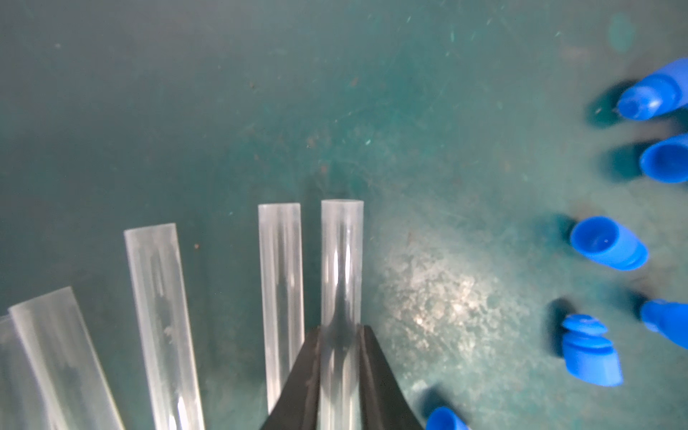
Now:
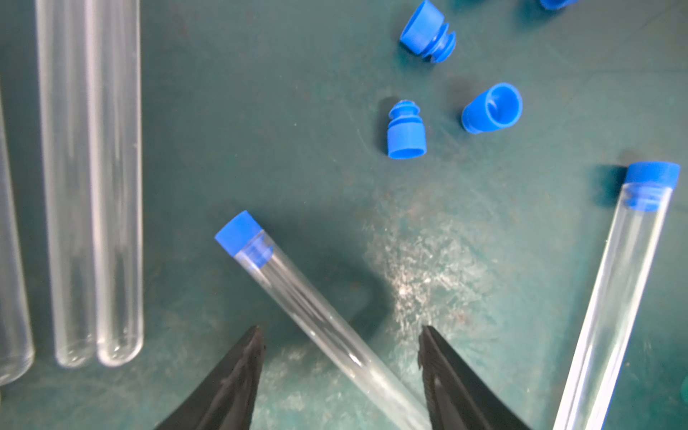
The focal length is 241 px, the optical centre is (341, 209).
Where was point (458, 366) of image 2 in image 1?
on the gripper
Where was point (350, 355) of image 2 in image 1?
out of view
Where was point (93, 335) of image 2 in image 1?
out of view
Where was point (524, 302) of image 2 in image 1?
out of view
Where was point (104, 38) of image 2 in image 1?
[282, 284]
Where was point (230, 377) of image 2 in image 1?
on the gripper
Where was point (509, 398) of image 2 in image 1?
out of view
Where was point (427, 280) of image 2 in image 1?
out of view
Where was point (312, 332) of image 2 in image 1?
out of view
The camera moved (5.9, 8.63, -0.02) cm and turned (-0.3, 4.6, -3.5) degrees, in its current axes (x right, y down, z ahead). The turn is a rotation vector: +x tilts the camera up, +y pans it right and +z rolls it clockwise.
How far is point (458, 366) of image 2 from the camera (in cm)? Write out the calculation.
Same point in image 1: it moves with the camera, so can't triangulate
Depth by eye ≈ 7.4 cm
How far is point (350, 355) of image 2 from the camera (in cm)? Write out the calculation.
Same point in image 1: out of view, so can't triangulate
Depth by eye ≈ 11.0 cm
